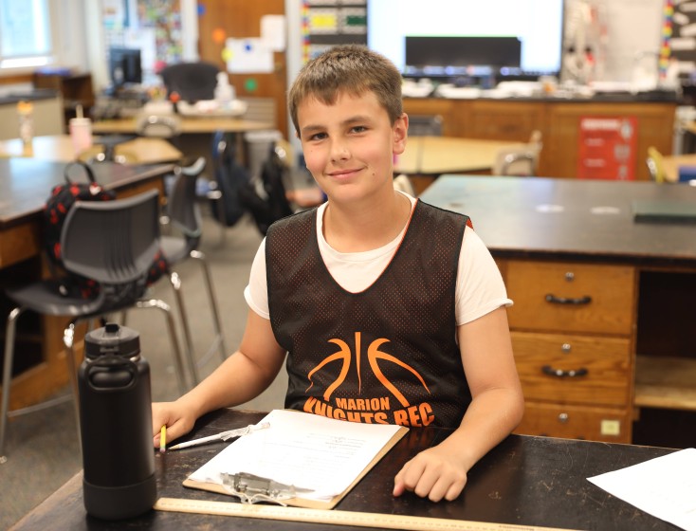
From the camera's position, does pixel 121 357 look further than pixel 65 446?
No

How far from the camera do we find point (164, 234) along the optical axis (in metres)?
6.04

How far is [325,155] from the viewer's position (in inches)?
56.5

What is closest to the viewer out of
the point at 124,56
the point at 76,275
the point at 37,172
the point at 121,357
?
the point at 121,357

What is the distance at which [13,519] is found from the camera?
103 inches

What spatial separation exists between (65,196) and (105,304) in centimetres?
38

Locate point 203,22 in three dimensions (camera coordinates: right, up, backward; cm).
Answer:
(-151, 253, -935)

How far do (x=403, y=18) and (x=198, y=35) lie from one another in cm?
225

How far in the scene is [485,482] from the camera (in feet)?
3.88

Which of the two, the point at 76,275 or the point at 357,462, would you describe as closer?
the point at 357,462

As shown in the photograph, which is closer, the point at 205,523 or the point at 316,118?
the point at 205,523

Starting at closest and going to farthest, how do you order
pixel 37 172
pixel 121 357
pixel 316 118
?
pixel 121 357 → pixel 316 118 → pixel 37 172

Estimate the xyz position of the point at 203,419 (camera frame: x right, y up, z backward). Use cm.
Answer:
(-23, -24, -141)

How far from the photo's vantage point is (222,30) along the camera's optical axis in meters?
9.32

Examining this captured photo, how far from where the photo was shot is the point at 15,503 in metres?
2.74

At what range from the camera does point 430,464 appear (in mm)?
1156

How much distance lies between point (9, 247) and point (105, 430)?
2086 mm

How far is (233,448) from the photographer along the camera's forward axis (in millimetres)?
1286

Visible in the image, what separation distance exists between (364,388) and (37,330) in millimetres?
2489

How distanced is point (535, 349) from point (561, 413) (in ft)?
0.66

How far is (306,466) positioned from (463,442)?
0.22m

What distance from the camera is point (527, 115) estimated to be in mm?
7094

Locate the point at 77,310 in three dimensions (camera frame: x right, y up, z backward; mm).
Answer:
(-877, -146, -2910)
